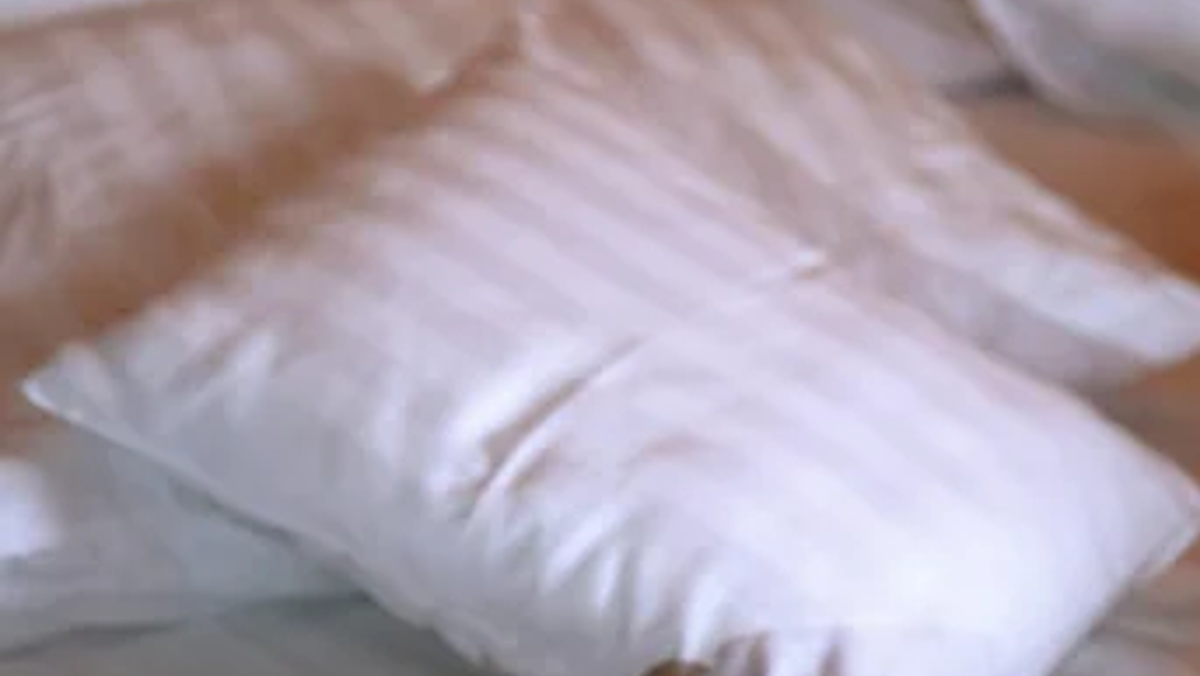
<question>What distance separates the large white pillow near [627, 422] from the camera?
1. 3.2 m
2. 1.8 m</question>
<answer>2. 1.8 m</answer>
